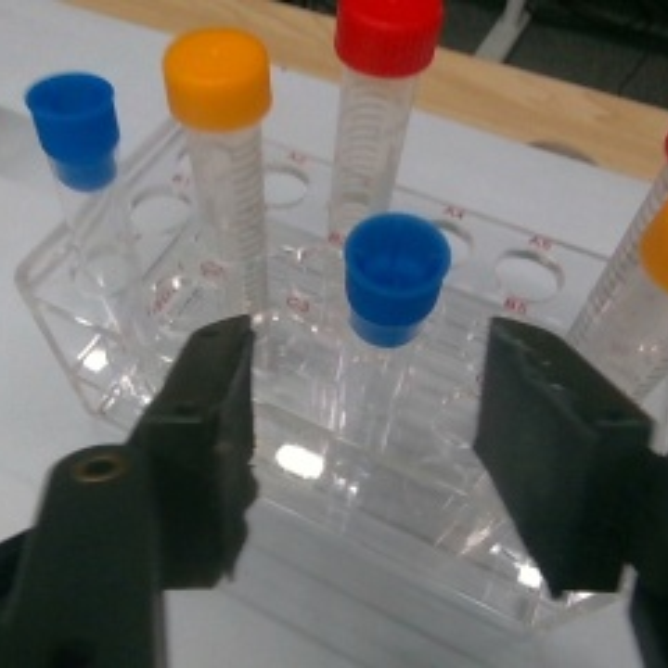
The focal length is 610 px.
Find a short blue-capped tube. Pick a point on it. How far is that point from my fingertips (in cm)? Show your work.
Where the fingertips would meet: at (355, 368), depth ≈ 11.2 cm
Short blue-capped tube: at (396, 279), depth ≈ 9.4 cm
Ahead = object depth - fingertip depth = 9.4 - 11.2 = -1.8 cm
Right of the fingertips ≈ 0.5 cm
Down from the fingertips ≈ -1.5 cm
Straight-line distance = √(ahead² + right² + down²) = √((-1.8)² + 0.5² + (-1.5)²) = 2.4 cm
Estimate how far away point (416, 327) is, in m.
0.099
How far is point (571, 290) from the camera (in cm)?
15.3
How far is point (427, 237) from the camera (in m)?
0.096
